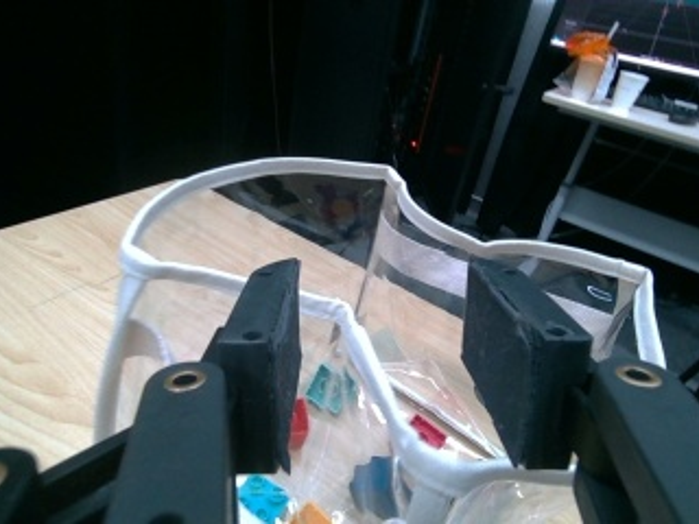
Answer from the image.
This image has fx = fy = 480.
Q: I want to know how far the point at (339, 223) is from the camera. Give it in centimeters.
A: 33.9 cm.
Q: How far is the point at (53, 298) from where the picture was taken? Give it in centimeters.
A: About 45.9 cm.
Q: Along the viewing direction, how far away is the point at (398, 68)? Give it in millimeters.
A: 1937 mm.
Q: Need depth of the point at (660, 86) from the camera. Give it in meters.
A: Approximately 1.524 m.
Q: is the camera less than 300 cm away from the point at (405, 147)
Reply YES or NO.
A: YES
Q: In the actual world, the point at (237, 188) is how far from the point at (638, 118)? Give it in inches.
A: Somewhere around 52.5 in.
